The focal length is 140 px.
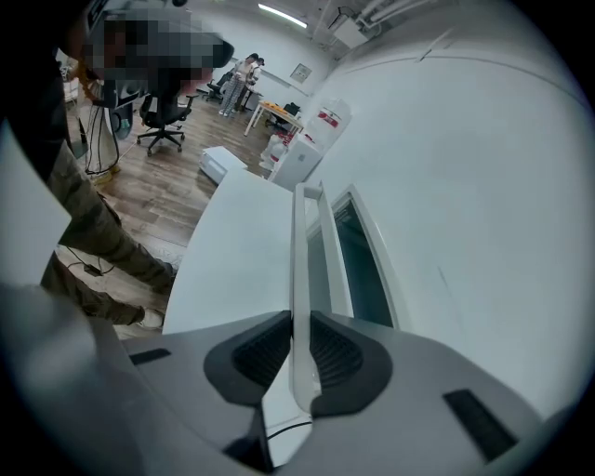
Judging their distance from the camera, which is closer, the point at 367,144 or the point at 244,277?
the point at 244,277

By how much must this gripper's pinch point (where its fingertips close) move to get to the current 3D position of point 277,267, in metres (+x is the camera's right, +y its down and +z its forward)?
(-0.052, 0.020, 0.273)

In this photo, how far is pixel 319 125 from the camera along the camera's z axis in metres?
1.03

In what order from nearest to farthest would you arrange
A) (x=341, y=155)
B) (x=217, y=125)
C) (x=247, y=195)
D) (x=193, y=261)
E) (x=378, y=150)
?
(x=193, y=261) < (x=247, y=195) < (x=378, y=150) < (x=341, y=155) < (x=217, y=125)

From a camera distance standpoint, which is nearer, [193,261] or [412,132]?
[193,261]

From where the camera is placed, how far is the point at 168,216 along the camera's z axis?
91.4 cm

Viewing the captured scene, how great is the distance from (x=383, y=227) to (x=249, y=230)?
518 mm

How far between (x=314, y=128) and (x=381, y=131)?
643 millimetres

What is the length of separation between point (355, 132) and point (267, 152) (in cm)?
163.9

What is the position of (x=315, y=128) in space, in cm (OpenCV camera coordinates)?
(15.0, -101.1, 106.4)

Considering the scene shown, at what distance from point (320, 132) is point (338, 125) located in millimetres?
179

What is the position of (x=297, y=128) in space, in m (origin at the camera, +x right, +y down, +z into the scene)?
(-0.042, -2.478, 2.619)

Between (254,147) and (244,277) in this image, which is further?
(254,147)

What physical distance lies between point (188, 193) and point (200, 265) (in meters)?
1.31

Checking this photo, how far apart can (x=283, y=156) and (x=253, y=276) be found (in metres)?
1.41

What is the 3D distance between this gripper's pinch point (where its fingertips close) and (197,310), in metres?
0.23

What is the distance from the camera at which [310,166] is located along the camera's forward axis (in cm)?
128.4

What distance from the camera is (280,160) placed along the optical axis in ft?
4.61

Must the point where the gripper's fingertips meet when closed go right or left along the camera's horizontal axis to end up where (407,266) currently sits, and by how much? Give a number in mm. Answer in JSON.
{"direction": "right", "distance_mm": 380}

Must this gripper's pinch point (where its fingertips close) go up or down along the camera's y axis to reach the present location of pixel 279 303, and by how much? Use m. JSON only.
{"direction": "down", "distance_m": 0.099}

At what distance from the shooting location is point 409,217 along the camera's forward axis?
1.467ft

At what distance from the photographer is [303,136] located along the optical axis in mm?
1142

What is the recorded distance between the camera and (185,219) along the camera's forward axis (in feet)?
3.26

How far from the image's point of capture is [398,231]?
47.3 centimetres

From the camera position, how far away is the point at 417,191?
0.43 m

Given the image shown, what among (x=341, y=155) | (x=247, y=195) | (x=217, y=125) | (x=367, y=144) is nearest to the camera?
(x=247, y=195)

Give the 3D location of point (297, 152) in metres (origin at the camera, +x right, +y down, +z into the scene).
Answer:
(-0.009, -0.823, 1.172)
